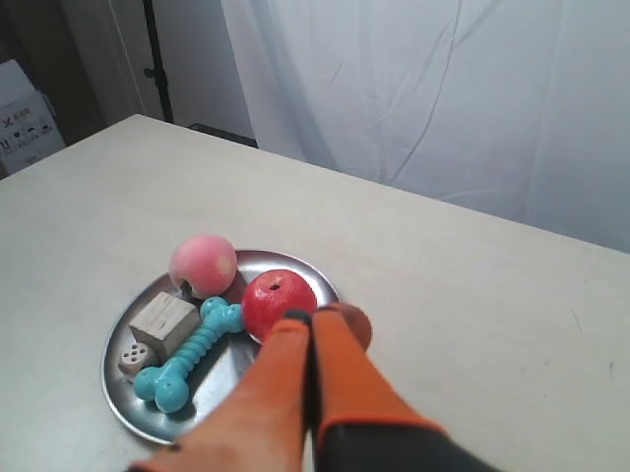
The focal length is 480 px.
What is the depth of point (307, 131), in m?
1.00
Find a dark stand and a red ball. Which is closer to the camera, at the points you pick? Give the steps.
Dark stand: pixel (153, 50), depth ~ 100.3 cm
Red ball: pixel (277, 300), depth ~ 48.2 cm
Depths: 48.2 < 100.3
Answer: red ball
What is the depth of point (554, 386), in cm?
45.7
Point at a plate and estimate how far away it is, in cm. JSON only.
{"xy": [324, 283], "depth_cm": 57.0}
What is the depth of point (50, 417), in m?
0.48
